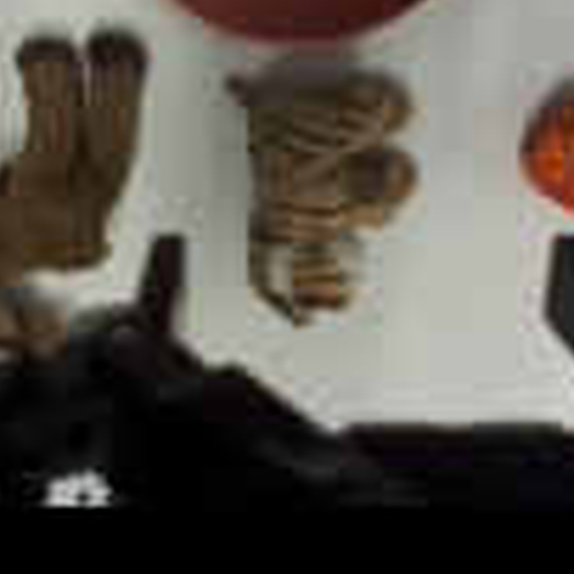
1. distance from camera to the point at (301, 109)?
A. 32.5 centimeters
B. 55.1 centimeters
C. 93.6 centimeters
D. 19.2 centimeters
A. 32.5 centimeters
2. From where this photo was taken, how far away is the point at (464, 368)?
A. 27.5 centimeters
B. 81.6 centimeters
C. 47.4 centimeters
C. 47.4 centimeters
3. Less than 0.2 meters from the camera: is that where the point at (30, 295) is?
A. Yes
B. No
B. No
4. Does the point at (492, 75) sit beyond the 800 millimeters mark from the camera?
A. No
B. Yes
A. No
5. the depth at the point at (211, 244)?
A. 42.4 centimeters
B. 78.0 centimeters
A. 42.4 centimeters
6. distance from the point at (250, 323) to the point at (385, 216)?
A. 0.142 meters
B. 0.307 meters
A. 0.142 meters
